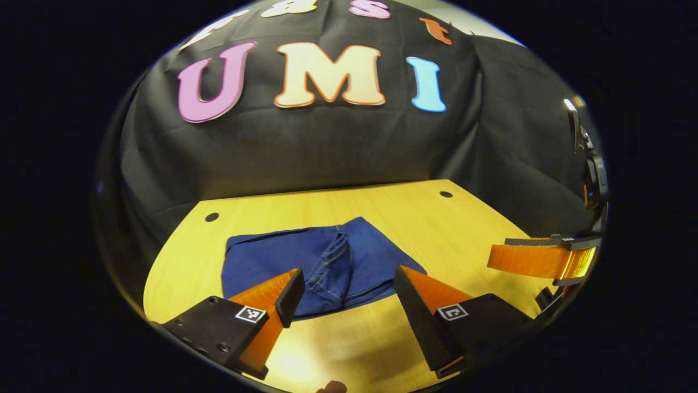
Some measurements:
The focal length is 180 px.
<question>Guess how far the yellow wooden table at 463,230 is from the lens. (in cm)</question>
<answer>Roughly 40.6 cm from the viewpoint.</answer>
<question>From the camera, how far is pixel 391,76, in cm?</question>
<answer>Roughly 42.6 cm from the viewpoint.</answer>
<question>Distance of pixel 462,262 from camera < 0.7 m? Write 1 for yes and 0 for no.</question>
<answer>1</answer>
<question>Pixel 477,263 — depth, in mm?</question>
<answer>Looks like 295 mm.</answer>
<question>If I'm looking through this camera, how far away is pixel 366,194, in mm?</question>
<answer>Looks like 596 mm.</answer>
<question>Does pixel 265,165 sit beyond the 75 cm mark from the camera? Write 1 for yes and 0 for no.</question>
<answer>0</answer>
